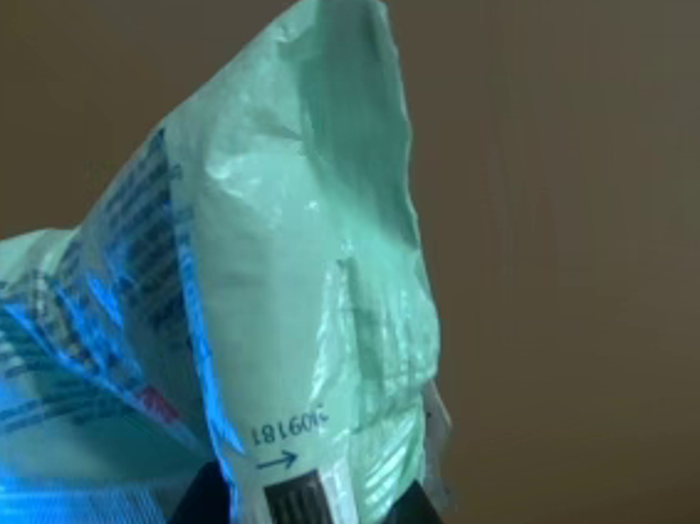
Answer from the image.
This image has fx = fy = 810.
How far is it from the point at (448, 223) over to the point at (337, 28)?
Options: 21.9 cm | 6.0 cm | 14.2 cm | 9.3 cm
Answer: 21.9 cm
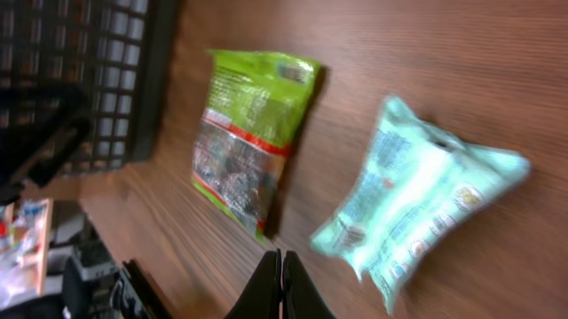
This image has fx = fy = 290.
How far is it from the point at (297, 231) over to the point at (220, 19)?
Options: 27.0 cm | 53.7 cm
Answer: 27.0 cm
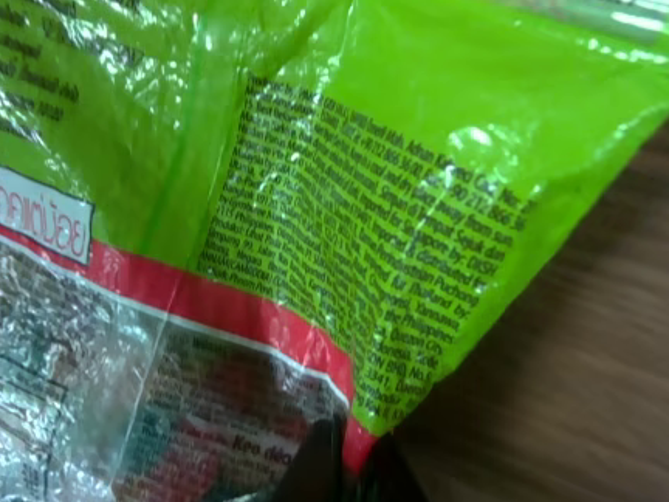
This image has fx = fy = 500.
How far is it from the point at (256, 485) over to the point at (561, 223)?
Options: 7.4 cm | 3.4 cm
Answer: 7.4 cm
